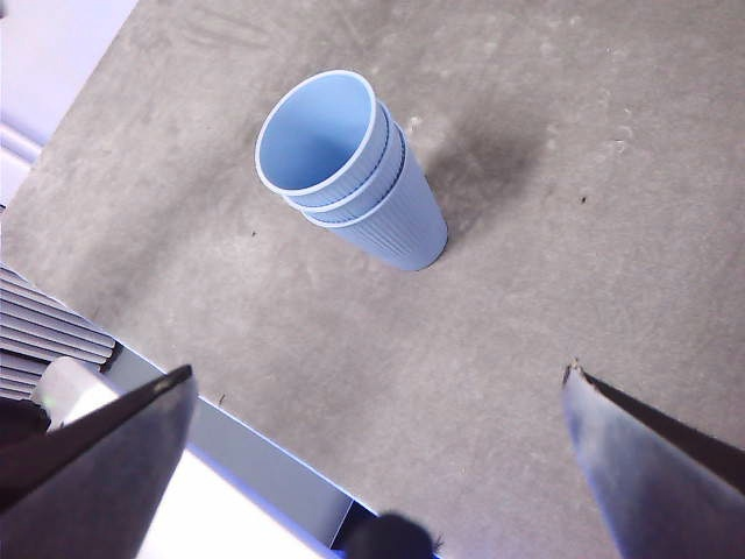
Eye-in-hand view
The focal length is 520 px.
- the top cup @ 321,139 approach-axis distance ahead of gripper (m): 0.23
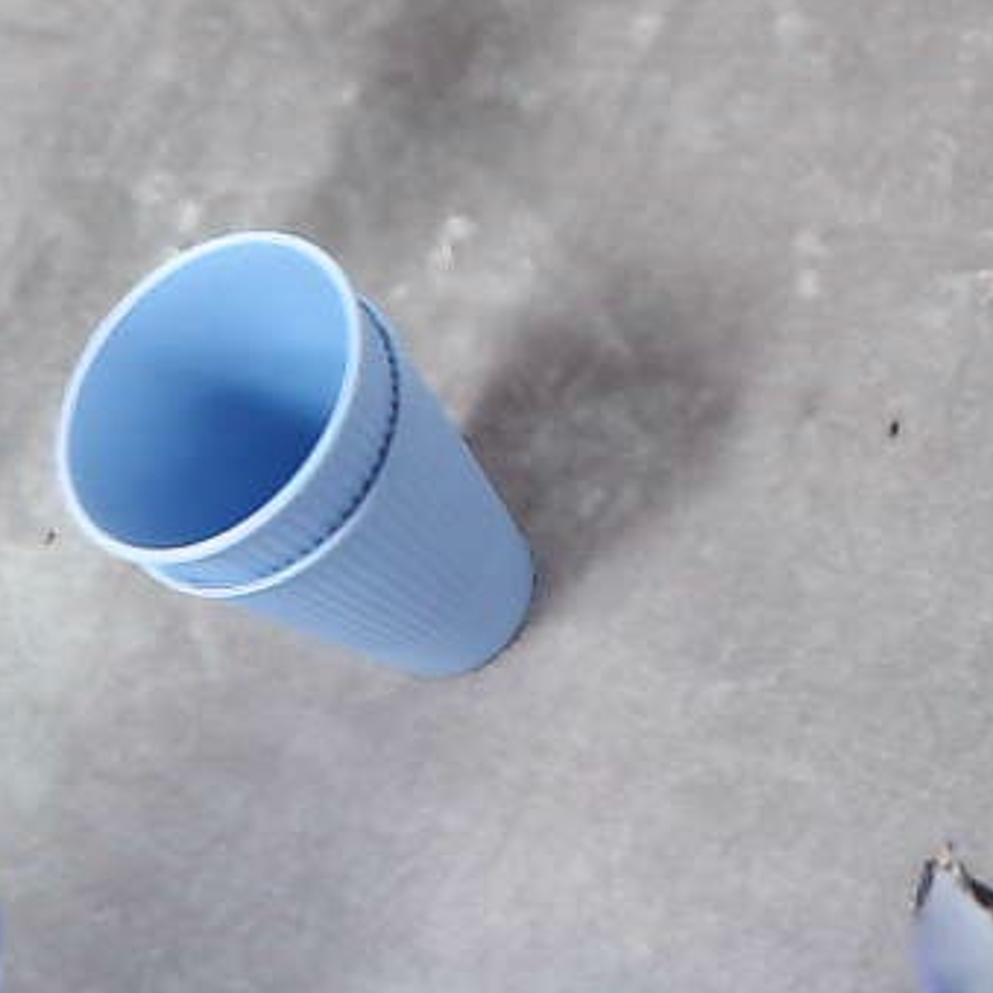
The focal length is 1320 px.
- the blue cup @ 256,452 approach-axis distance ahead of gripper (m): 0.24
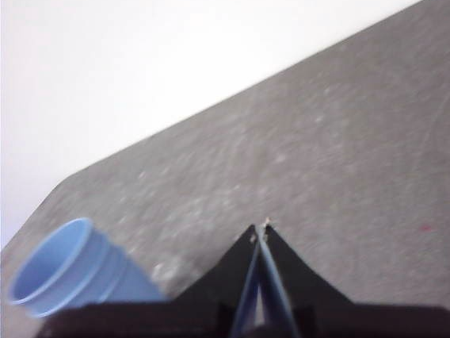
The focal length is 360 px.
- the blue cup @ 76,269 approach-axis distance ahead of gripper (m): 0.11
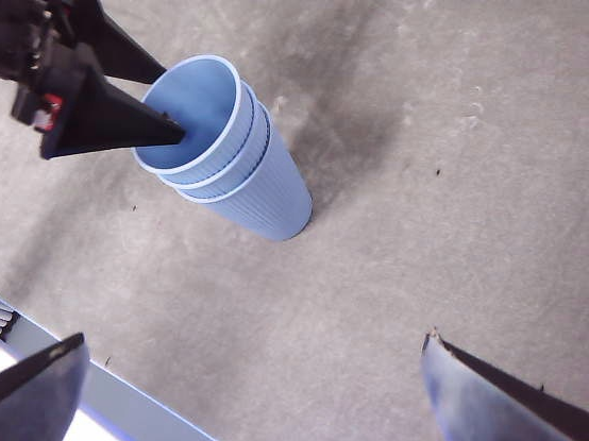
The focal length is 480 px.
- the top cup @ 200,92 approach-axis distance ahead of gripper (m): 0.22
